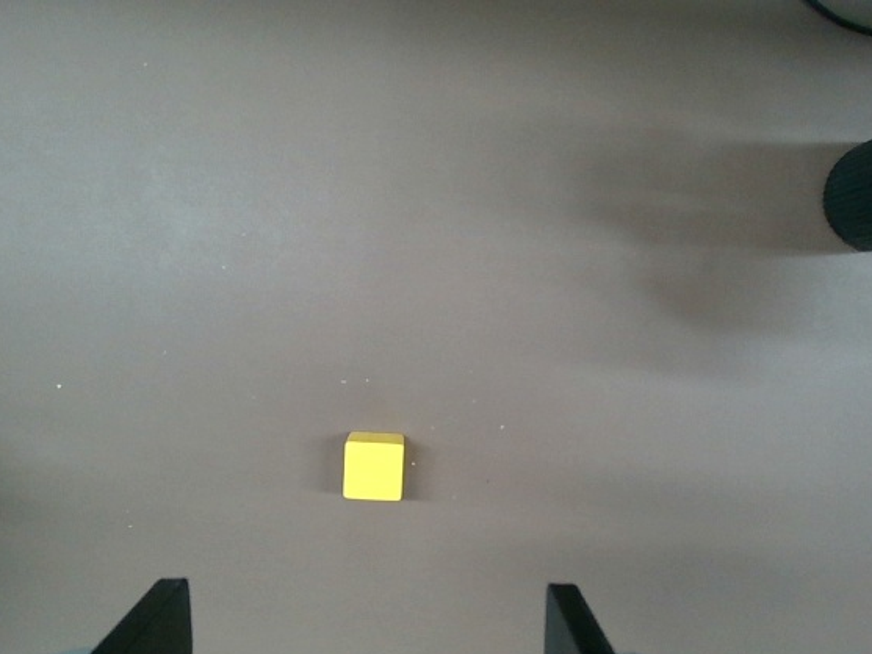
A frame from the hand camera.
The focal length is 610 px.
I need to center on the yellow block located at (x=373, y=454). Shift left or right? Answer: Easy: left.
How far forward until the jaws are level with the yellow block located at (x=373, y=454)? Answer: 348 mm from the fingertips.
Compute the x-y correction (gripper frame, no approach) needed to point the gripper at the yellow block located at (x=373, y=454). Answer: The gripper should go 20 mm left and 46 mm down.
